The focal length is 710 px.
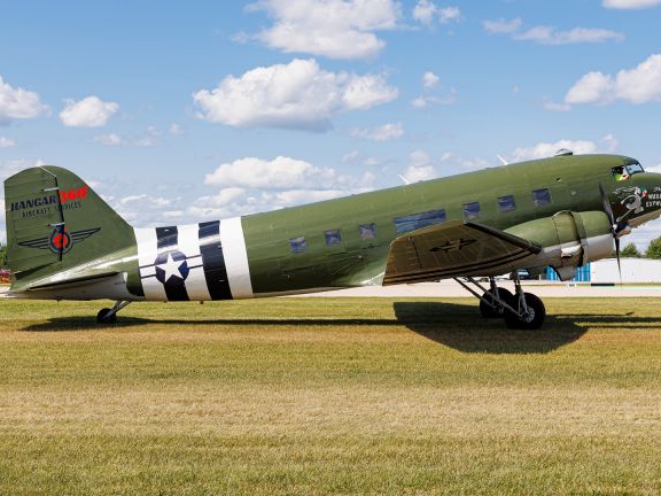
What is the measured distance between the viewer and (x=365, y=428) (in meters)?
8.40

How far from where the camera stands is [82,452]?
7.32 meters

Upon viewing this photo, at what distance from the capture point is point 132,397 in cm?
1047

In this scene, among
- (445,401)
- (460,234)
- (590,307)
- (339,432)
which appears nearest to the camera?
(339,432)

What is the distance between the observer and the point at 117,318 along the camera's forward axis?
21.7 meters

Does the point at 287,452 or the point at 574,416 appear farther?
the point at 574,416

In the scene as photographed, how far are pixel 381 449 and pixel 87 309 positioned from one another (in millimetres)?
23926

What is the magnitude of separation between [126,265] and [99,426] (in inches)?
437

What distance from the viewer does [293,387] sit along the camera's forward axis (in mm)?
11377

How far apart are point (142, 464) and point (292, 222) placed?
1271cm

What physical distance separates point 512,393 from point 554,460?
3848 millimetres

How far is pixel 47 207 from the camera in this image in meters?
19.4

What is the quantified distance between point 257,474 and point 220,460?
0.64 metres

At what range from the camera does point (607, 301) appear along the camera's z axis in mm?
31245

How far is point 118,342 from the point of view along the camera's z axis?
16574 mm

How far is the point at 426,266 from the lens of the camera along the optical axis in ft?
56.8

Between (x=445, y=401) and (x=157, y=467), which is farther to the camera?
(x=445, y=401)

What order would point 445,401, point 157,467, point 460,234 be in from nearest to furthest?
point 157,467 < point 445,401 < point 460,234

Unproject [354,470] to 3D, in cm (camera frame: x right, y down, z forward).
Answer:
(22, 208, 665)

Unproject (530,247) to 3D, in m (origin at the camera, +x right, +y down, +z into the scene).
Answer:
(4.84, -0.01, 17.06)

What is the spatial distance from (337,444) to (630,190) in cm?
1435

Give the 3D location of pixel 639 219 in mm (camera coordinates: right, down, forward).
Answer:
(8402, -763, 19129)

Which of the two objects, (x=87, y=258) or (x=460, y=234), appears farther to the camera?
(x=87, y=258)
